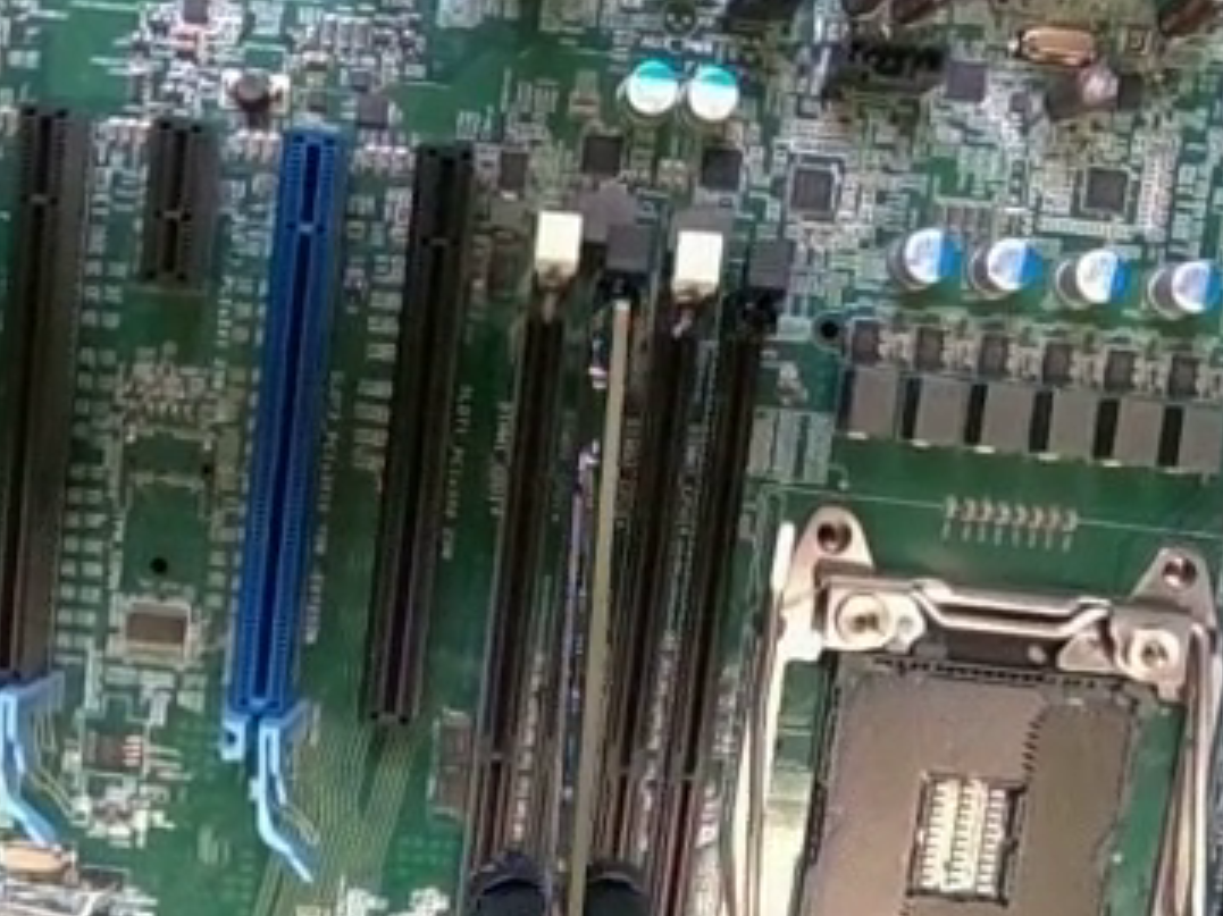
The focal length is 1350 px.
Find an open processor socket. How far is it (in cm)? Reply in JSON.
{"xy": [996, 808], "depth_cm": 21.7}
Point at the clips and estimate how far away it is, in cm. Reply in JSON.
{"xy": [696, 246], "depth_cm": 19.3}
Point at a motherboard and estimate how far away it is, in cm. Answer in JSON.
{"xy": [144, 560], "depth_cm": 21.8}
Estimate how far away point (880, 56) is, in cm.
20.0
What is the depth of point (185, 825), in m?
0.222
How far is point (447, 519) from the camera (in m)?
0.216
